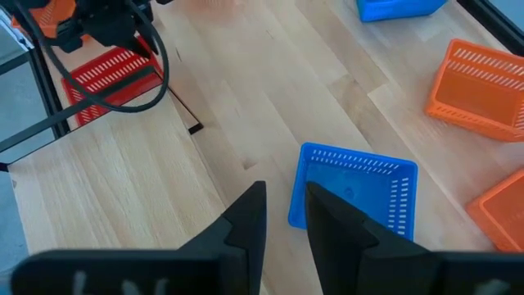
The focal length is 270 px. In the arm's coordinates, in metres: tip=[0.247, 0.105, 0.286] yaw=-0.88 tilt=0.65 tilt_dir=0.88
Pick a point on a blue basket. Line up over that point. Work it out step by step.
Blue basket: pixel (372, 179)
Where the gripper would land: (296, 214)
Error right in the picture ≈ 0.114 m
Error up in the picture ≈ 0.052 m
Picture right, in the arm's axes = (cos(yaw), sin(yaw)) = (cos(-0.88), sin(-0.88)) = (0.637, -0.771)
Picture up, in the arm's axes = (-sin(yaw), cos(yaw)) = (0.771, 0.637)
Move = error right * picture right + error up * picture up = 0.114 * (0.637, -0.771) + 0.052 * (0.771, 0.637) = (0.113, -0.055) m
Target = tip + move = (0.247, 0.105) + (0.113, -0.055) = (0.360, 0.050) m
Length of the move = sqrt(0.113^2 + (-0.055)^2) = 0.126 m
Lined up already (within 0.02 m)? 0.126 >= 0.02, so no
